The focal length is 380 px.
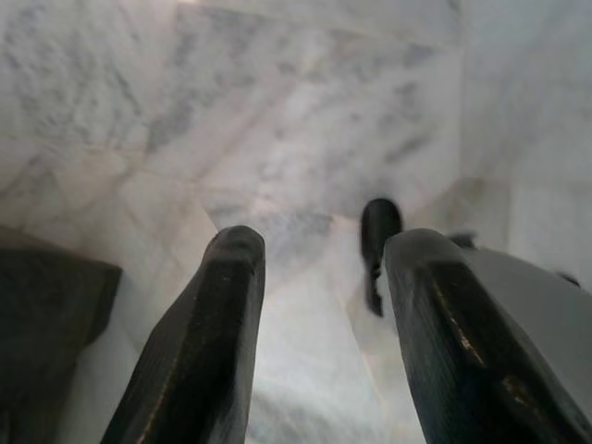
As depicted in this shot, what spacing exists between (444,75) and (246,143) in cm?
34.3

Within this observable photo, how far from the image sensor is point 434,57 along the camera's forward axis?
60.2 centimetres

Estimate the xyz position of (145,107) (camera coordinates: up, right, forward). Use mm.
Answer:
(199, -269, 660)

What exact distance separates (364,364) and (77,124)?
0.666 metres

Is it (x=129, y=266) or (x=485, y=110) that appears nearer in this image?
(x=485, y=110)

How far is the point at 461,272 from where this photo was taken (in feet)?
0.238

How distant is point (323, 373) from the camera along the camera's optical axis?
631mm

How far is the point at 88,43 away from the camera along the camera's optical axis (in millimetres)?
669

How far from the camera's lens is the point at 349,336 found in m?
0.626

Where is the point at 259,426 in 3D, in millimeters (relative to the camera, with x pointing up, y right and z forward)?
(-358, -67, 645)

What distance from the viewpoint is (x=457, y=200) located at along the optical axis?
0.605m

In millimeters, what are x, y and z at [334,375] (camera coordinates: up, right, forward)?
(-262, 61, 629)

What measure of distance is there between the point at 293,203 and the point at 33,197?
1.683 ft

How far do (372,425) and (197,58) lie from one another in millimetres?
692

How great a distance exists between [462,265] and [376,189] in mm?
555

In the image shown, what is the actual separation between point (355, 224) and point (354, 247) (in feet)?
0.127

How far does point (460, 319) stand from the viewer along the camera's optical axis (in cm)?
6.2

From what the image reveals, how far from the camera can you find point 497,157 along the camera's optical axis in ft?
1.956

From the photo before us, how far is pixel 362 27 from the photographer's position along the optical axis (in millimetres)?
612
